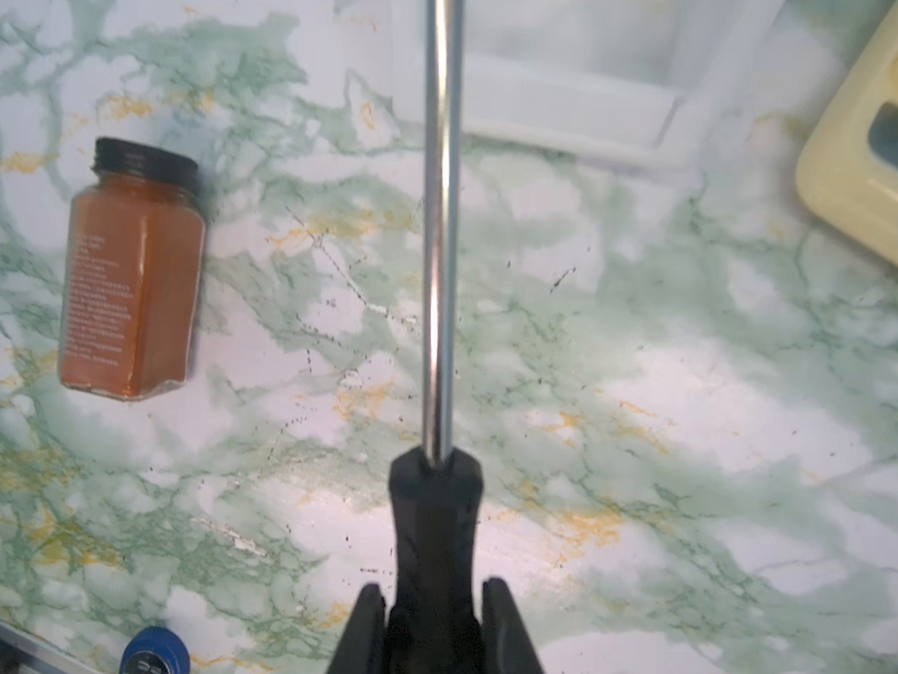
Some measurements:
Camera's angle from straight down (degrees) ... 6 degrees
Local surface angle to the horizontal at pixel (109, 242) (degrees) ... 2 degrees
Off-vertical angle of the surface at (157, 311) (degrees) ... 11 degrees
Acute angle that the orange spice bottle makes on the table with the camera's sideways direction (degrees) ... 79 degrees
